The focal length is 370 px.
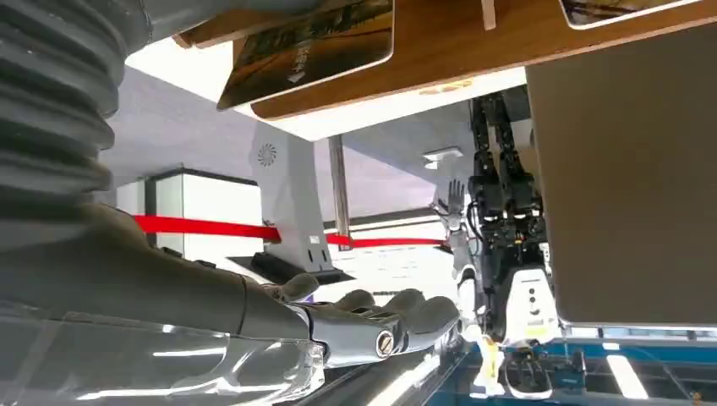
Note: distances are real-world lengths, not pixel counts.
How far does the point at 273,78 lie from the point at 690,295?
0.170m

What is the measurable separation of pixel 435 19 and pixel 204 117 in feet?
8.067

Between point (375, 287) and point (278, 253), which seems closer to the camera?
point (278, 253)

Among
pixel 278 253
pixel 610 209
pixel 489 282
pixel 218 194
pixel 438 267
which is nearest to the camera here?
pixel 610 209

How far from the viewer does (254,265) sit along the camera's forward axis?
1.319 meters

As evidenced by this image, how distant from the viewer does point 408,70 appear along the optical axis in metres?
0.137

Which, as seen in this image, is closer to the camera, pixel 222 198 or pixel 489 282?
pixel 489 282

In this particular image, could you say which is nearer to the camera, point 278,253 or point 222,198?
point 278,253

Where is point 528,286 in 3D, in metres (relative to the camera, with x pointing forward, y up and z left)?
(1.834, -0.405, -0.856)

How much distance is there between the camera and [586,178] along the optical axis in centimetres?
17.1

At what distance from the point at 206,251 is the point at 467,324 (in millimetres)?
2463

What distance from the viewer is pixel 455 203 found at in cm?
198.1

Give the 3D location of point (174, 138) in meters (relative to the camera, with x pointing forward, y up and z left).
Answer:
(2.592, 0.482, 1.312)

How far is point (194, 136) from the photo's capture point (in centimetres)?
261.1

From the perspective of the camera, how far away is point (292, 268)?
1.343 metres

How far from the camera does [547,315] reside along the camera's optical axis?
1818 mm

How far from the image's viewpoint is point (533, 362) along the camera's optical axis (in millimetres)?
1951

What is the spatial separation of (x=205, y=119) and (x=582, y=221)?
8.207 ft

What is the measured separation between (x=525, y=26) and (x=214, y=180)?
3738 millimetres

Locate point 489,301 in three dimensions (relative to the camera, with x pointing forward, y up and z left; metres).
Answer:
(1.939, -0.508, -0.697)

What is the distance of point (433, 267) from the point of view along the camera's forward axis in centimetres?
761.8

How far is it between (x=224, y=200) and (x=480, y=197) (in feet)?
8.542

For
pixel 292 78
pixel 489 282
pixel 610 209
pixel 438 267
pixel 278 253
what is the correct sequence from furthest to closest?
pixel 438 267 > pixel 489 282 > pixel 278 253 > pixel 610 209 > pixel 292 78
